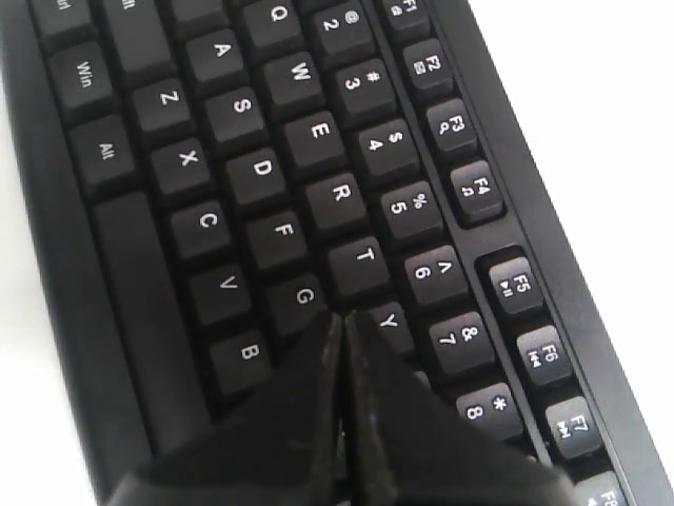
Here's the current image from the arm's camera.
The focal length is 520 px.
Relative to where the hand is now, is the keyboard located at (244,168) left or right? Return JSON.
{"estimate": "left"}

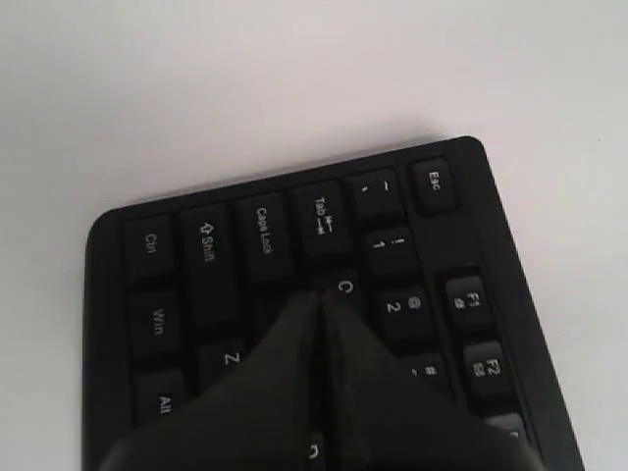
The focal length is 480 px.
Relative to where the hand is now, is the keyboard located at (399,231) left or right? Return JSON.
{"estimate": "right"}

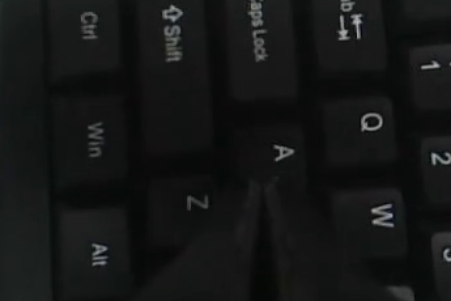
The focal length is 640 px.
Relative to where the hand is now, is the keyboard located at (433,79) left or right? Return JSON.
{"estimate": "right"}

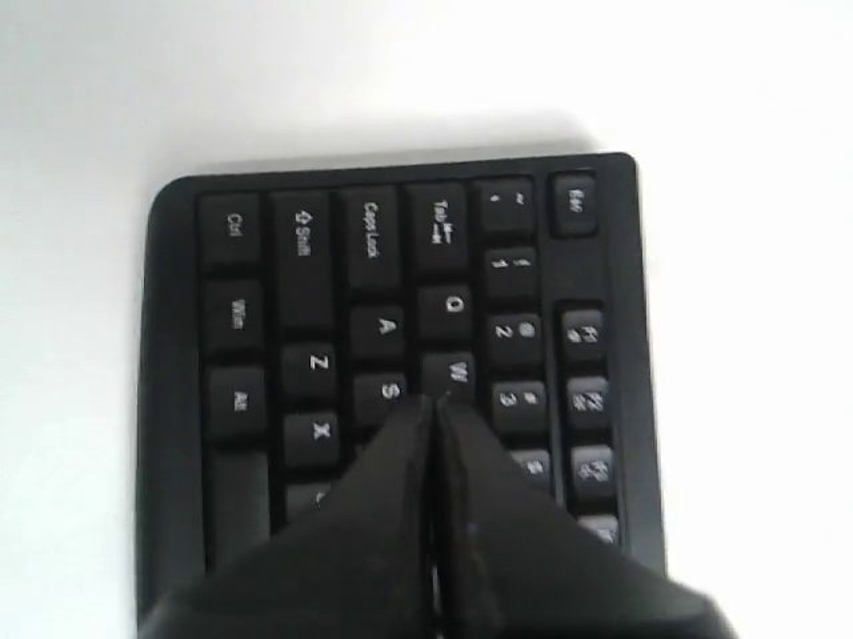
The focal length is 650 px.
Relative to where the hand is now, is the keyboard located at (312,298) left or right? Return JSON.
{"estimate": "left"}

